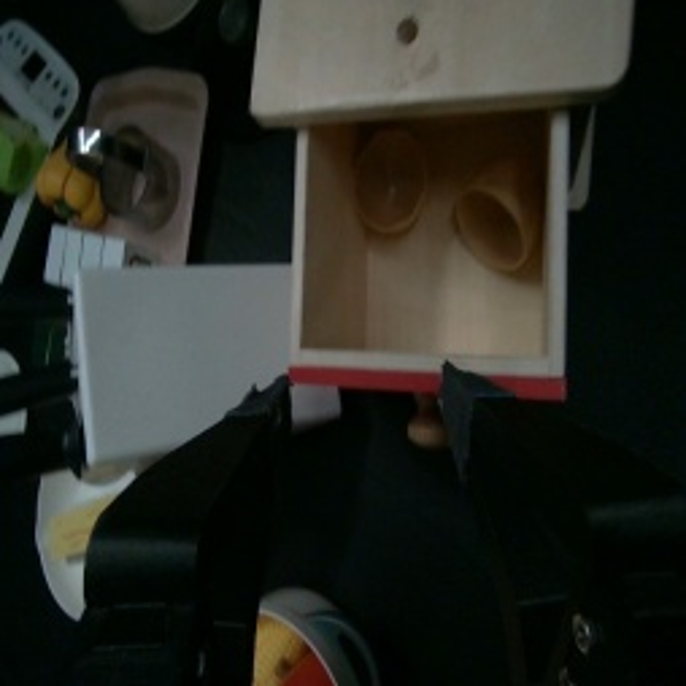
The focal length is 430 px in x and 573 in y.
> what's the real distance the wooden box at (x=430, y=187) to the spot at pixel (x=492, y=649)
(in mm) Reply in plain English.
Around 182 mm.
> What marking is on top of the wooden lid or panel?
It has a small, dark round spot that looks like a hole or knot.
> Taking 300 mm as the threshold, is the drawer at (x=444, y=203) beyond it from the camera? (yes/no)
no
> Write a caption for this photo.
A robot gripper hovers near an open wooden drawer with two cups inside, surrounded by assorted items on a dark surface.
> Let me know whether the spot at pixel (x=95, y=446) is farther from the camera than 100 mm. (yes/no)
yes
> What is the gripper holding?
Nothing that can be seen
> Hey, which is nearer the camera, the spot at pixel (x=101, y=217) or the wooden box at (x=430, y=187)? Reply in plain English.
The wooden box at (x=430, y=187) is closer.
